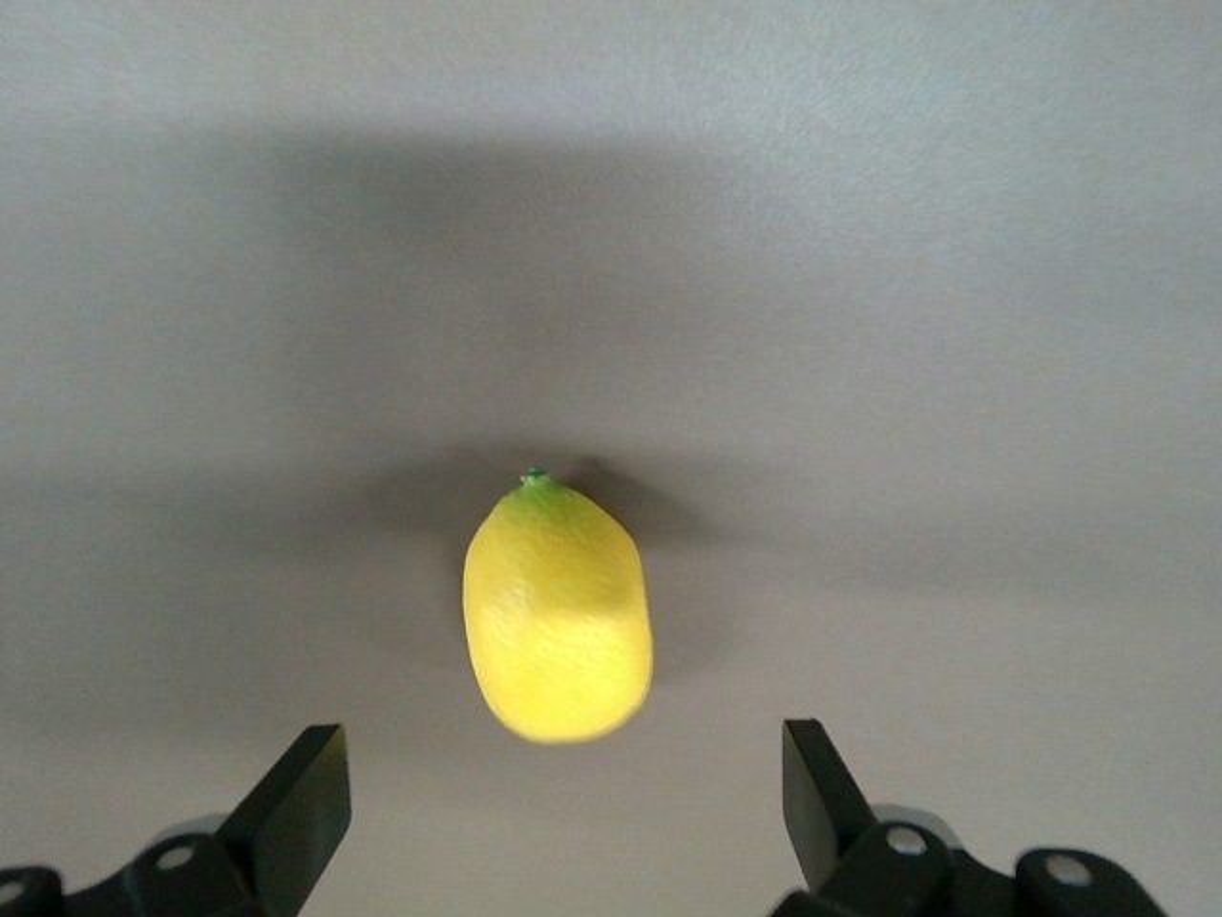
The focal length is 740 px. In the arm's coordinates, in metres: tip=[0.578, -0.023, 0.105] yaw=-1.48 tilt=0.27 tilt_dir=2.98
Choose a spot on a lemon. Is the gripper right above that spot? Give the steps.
Lemon: pixel (554, 581)
Spot straight below the gripper: (589, 594)
Error right in the image ≈ -0.010 m
Error up in the image ≈ 0.004 m
Image right, in the arm's axes = (cos(yaw), sin(yaw)) = (cos(-1.48), sin(-1.48)) = (0.091, -0.996)
Image up, in the arm's axes = (-sin(yaw), cos(yaw)) = (0.996, 0.091)
Move = error right × image right + error up × image up = -0.010 × (0.091, -0.996) + 0.004 × (0.996, 0.091) = (0.003, 0.010) m
New position = tip + move = (0.578, -0.023) + (0.003, 0.010) = (0.581, -0.013) m
Distance to move = √(0.003² + 0.010²) = 0.010 m
Lined up (within 0.02 m)? 0.010 < 0.02, so yes
